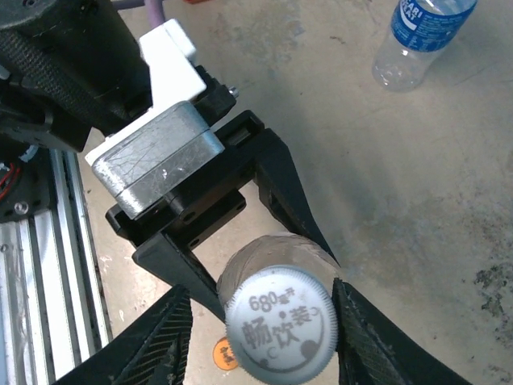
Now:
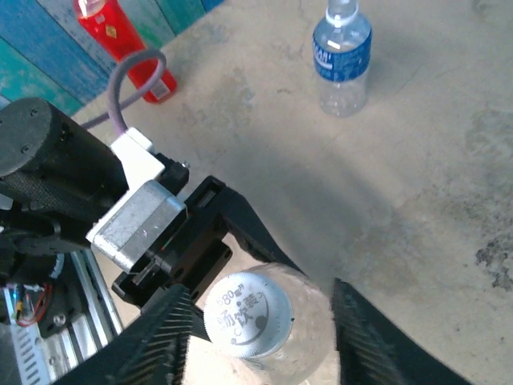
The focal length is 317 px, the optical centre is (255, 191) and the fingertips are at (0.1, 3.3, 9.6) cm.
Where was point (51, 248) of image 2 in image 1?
[36, 139]
